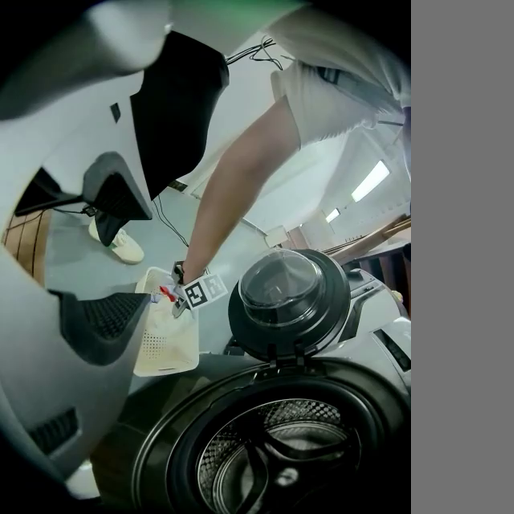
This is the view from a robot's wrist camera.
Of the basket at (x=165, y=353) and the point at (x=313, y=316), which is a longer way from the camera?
basket at (x=165, y=353)

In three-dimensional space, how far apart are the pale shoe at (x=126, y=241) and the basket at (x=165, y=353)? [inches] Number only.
19.2

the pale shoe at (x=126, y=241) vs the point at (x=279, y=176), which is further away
point at (x=279, y=176)

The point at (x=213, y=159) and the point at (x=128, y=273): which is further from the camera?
point at (x=213, y=159)

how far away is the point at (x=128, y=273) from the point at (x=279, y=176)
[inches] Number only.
66.6

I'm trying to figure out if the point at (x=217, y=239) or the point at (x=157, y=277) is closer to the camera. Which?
point at (x=217, y=239)

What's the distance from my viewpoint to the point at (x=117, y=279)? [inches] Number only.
16.7

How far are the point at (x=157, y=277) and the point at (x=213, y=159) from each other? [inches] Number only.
37.4

